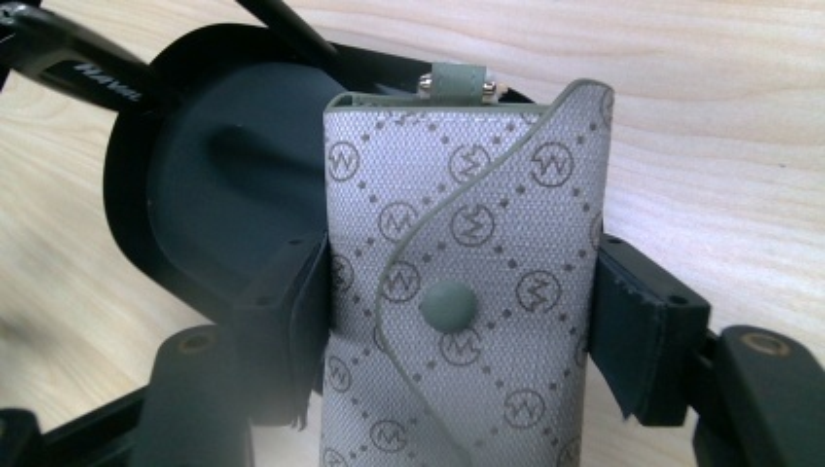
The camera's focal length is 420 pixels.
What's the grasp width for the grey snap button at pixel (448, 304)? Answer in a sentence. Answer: The span of the grey snap button at pixel (448, 304) from edge to edge is 1.0 cm.
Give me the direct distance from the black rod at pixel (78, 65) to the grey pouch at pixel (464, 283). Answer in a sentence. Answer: The black rod at pixel (78, 65) and the grey pouch at pixel (464, 283) sit about 23.0 cm from each other.
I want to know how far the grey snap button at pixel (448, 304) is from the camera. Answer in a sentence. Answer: Relative to the camera, the grey snap button at pixel (448, 304) sits at a depth of 7.8 cm.
